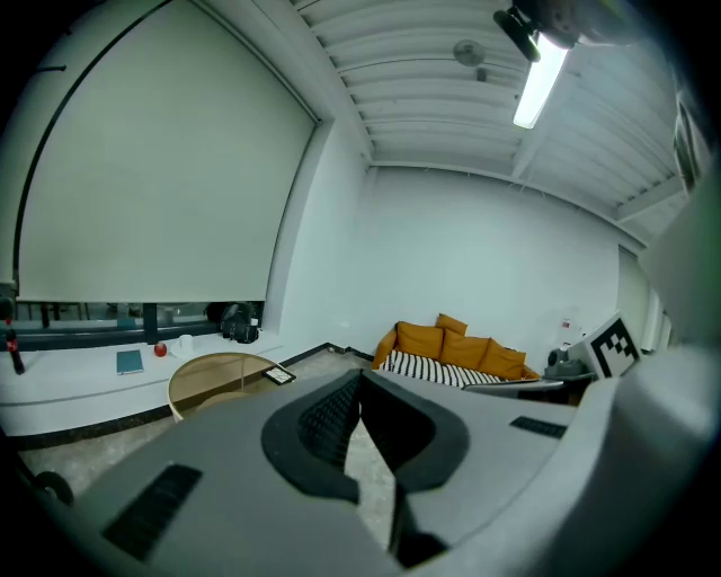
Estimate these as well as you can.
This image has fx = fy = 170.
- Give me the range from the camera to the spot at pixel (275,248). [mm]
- 1444 mm.
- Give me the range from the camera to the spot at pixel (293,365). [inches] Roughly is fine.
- 67 in.
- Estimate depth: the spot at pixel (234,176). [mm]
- 890 mm.
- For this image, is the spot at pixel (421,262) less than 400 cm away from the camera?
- Yep.
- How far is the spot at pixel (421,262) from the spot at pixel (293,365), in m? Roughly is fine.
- 1.93 m.
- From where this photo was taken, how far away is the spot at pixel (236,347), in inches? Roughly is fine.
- 41 in.
